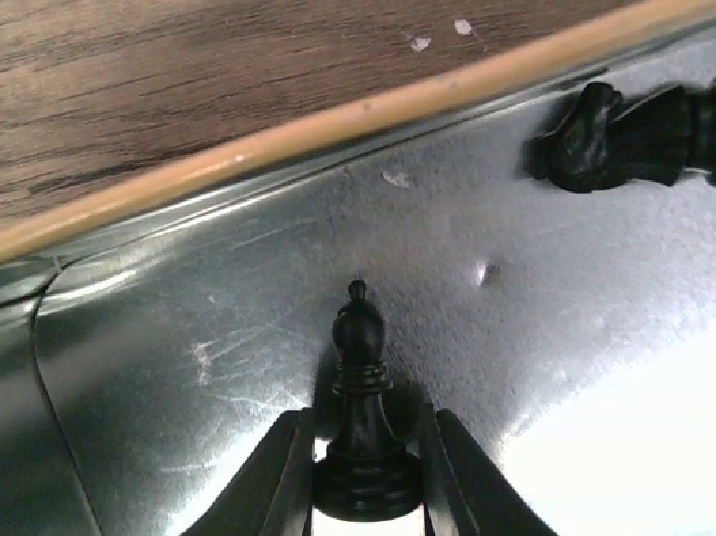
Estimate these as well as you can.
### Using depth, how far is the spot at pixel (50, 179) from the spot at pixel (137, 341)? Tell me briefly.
0.037 m or so.

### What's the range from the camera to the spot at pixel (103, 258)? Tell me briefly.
0.102 m.

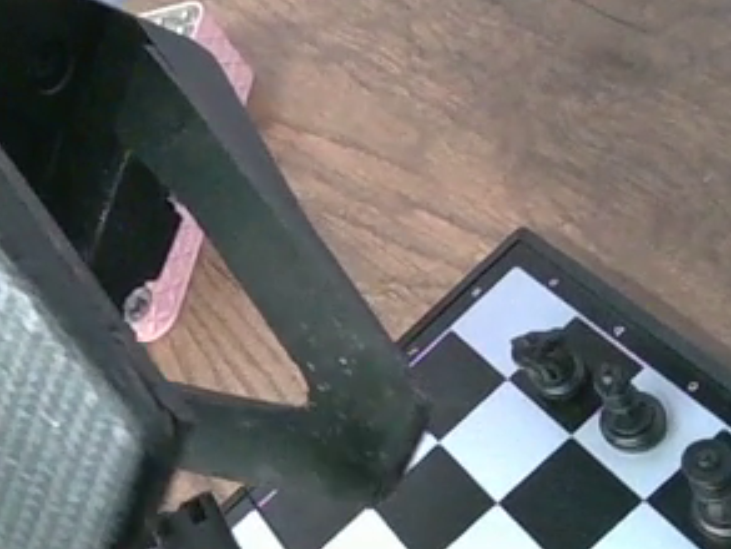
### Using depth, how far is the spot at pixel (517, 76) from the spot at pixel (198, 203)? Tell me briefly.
0.329 m or so.

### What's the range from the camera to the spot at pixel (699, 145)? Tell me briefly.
0.377 m.

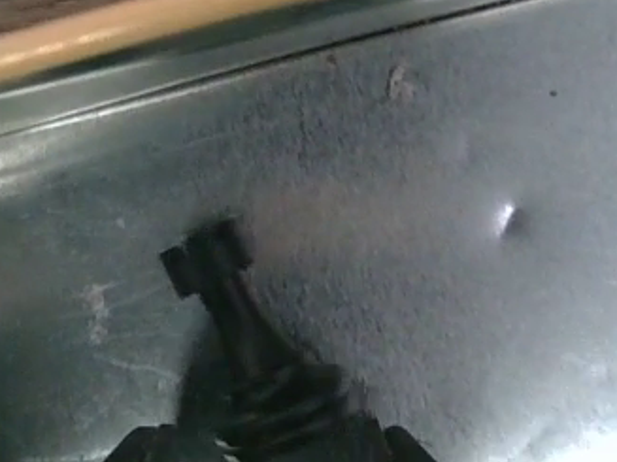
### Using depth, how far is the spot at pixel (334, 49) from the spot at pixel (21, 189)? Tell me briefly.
0.048 m or so.

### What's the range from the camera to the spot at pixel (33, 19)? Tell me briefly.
0.099 m.

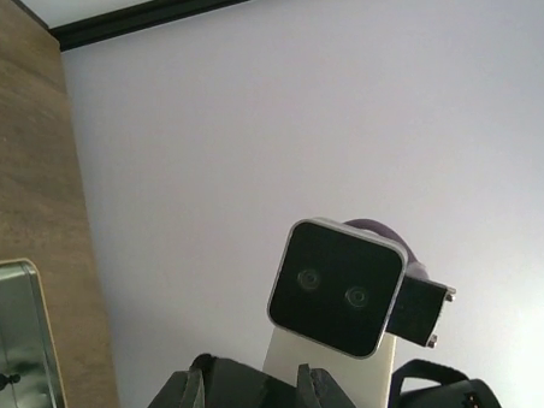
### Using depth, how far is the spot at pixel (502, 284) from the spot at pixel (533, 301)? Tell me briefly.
0.051 m or so.

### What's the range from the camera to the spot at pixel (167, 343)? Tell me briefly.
0.729 m.

